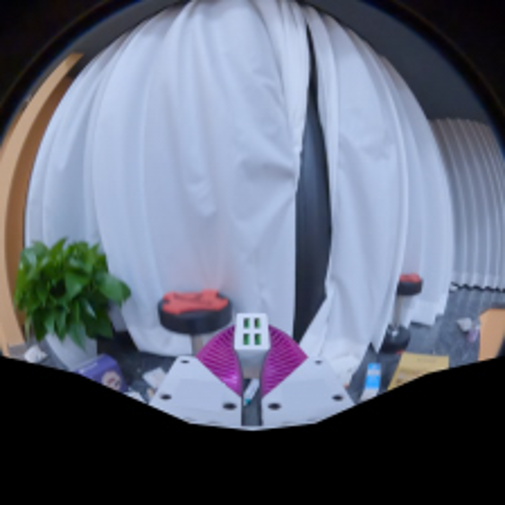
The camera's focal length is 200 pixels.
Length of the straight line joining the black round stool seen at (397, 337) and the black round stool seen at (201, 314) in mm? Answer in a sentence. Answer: The distance of the black round stool seen at (397, 337) from the black round stool seen at (201, 314) is about 666 millimetres.
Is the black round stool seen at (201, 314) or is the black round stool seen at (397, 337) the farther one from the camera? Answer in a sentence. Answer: Of the black round stool seen at (201, 314) and the black round stool seen at (397, 337), the camera is farther from the black round stool seen at (397, 337).
